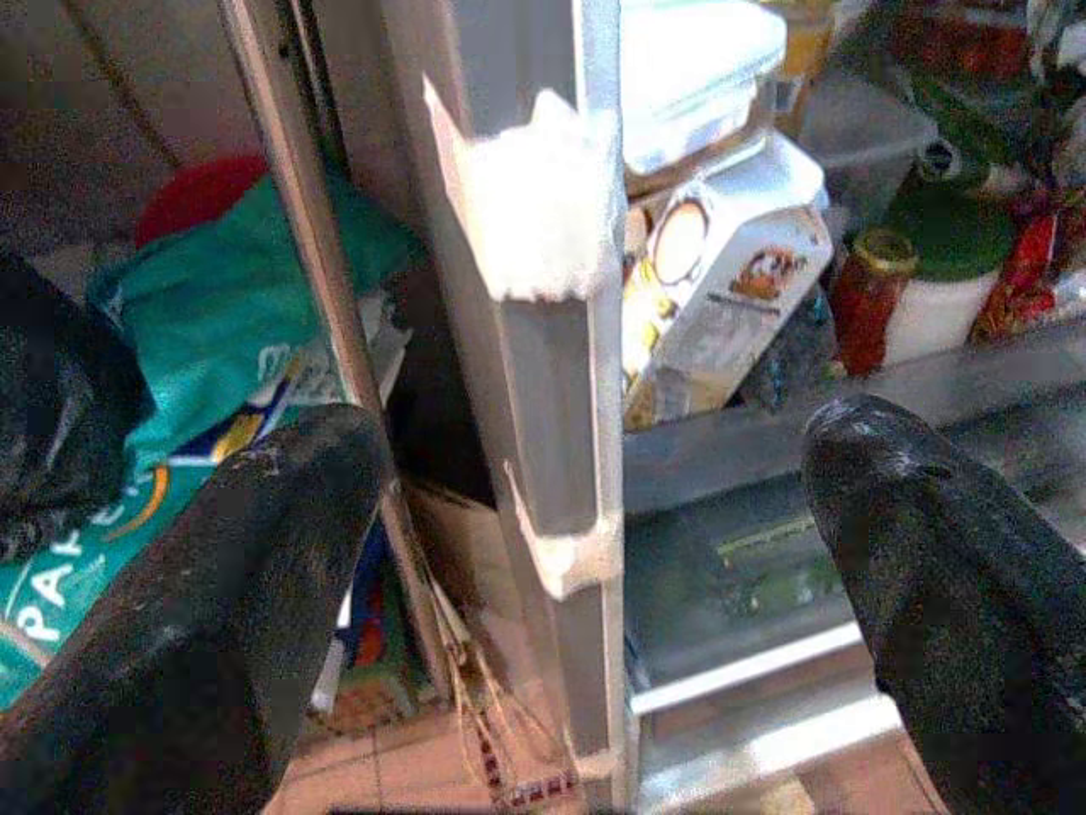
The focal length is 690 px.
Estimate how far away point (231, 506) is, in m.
0.07
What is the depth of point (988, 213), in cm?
42.5
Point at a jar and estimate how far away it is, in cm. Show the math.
Location: (879, 264)
Edges: (843, 364), (891, 230)
Size in pixels = sqrt((891 - 843)**2 + (364 - 230)**2) = 142 px
True size ~ 8.7 cm
Distance from the camera = focal length * true size / size in pixels = 690 * 8.7 / 142 = 42.3 cm
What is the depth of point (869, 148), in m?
0.39
